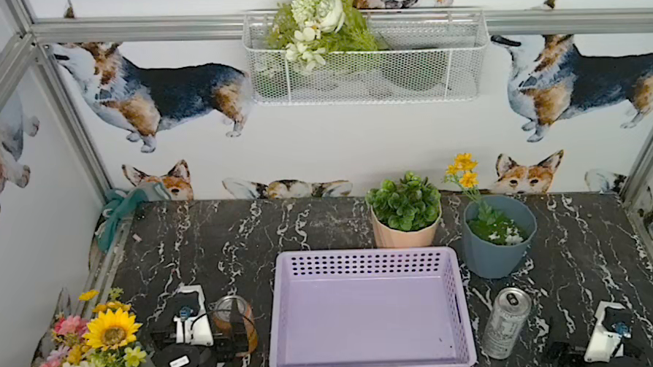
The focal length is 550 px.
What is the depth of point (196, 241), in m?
1.172
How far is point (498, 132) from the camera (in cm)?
115.3
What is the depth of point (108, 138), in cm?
113.5
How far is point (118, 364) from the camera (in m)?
0.786
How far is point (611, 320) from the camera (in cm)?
77.3
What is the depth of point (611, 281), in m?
1.097
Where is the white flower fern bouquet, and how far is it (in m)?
(322, 18), 0.788 m
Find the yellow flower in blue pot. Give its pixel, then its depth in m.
(499, 230), 1.083 m
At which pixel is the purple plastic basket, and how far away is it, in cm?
(359, 317), 104.1 cm
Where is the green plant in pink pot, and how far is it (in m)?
(405, 212), 1.026 m
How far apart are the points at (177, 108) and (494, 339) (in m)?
0.752
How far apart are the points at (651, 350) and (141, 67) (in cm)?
107.9
